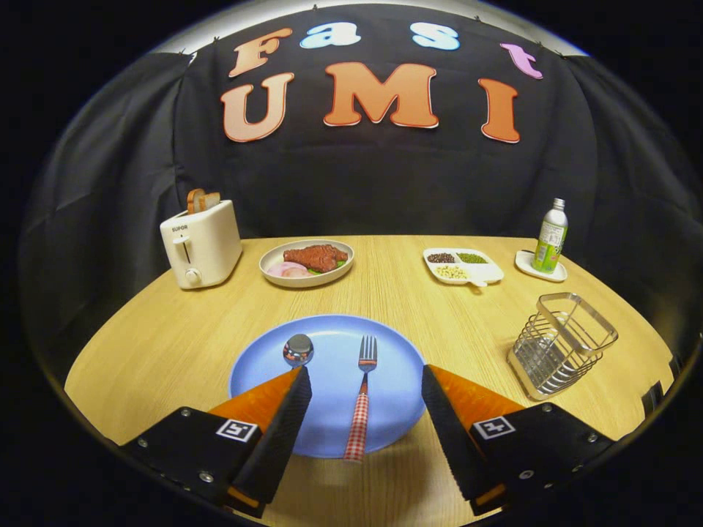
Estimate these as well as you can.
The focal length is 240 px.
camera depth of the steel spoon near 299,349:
26 centimeters
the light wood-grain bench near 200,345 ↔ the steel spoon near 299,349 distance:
16 centimeters
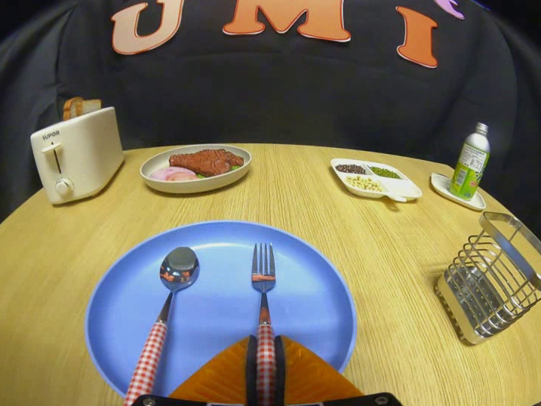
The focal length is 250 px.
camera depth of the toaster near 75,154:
30 centimeters
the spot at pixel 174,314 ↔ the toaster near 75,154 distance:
34 centimeters
